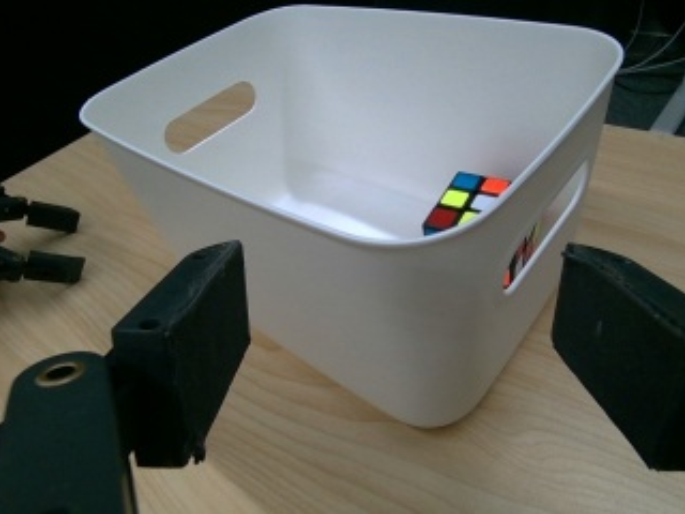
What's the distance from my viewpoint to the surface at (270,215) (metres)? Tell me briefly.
0.17 m or so.

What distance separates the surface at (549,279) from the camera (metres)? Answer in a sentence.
I'd say 0.25 m.

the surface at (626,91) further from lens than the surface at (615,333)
yes

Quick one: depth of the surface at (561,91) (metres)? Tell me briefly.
0.25 m or so.

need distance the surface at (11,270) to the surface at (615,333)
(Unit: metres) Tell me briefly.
Estimated: 0.41 m.

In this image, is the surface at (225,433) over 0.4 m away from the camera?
no

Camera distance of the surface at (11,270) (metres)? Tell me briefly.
About 0.36 m from the camera.

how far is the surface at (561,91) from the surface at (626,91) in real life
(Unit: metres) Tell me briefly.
Just about 1.70 m.

